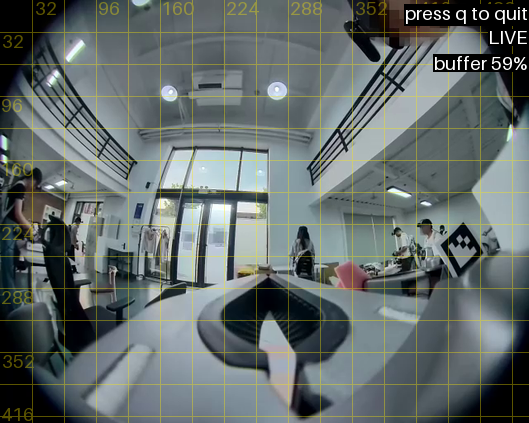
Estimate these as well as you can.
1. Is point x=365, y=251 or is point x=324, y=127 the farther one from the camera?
That would be point x=365, y=251.
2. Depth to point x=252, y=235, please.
Its depth is about 11 feet.
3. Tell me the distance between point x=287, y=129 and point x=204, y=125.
The distance is about 9 feet.
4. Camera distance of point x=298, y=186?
Estimated at 12 feet.
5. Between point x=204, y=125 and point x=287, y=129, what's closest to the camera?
Point x=204, y=125 is in front.
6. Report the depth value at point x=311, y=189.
Roughly 11 feet from the viewpoint.
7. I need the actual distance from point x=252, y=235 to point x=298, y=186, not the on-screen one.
It's about 6 feet.
